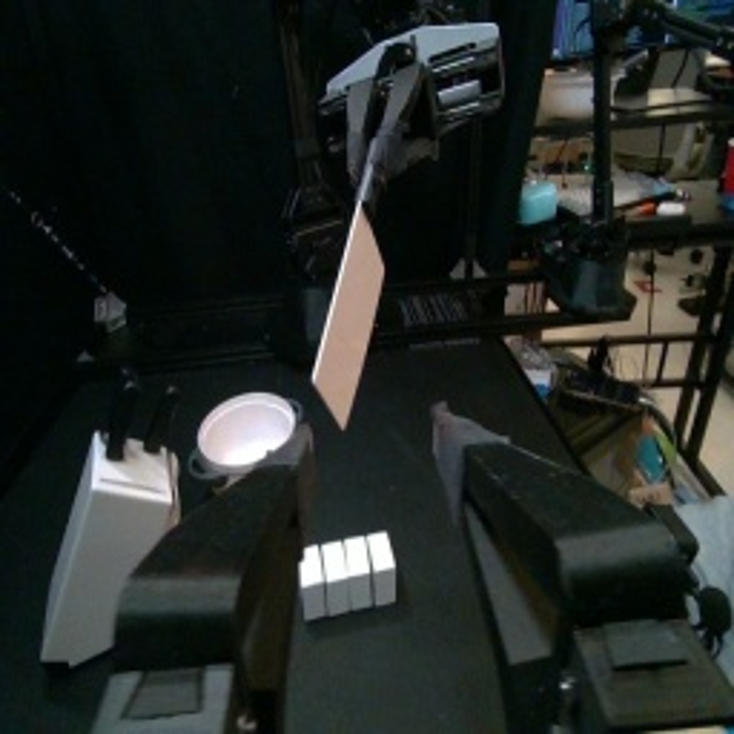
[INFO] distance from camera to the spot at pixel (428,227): 96 cm
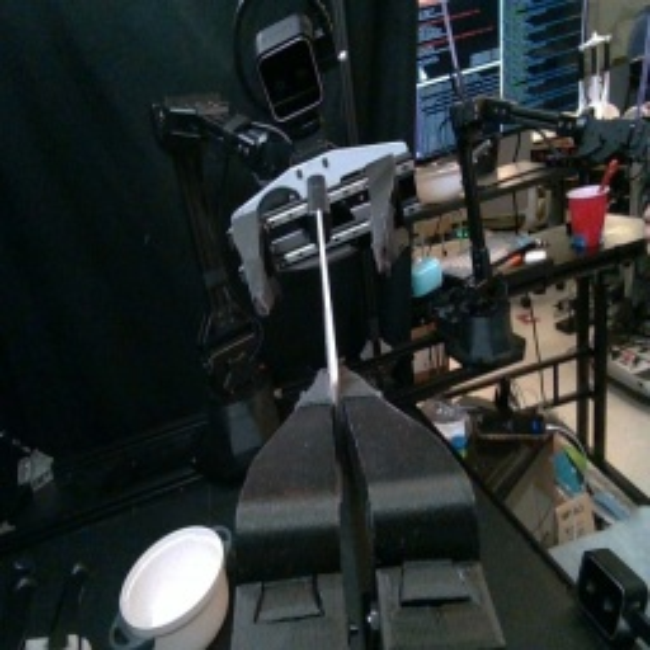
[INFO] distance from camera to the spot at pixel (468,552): 7 cm
